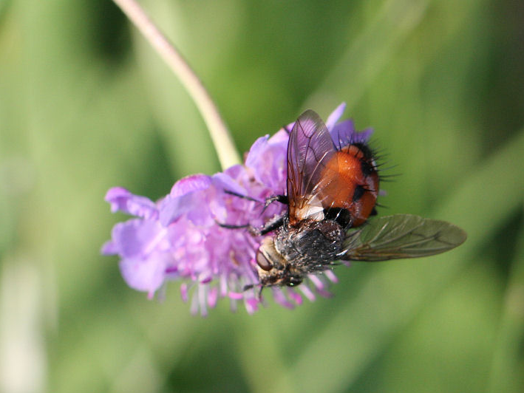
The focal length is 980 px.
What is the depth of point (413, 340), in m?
0.11
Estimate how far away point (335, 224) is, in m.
0.07
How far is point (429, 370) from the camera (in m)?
0.11
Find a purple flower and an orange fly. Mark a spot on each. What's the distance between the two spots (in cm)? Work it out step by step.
Purple flower: at (201, 232), depth ≈ 7.6 cm
Orange fly: at (337, 212), depth ≈ 7.5 cm
Offset across the image ≈ 1.1 cm
Depth offset = 7.6 − 7.5 = 0.1 cm
Distance = √(offset across the image² + depth offset²) = √(1.1² + 0.1²) = 1.1 cm
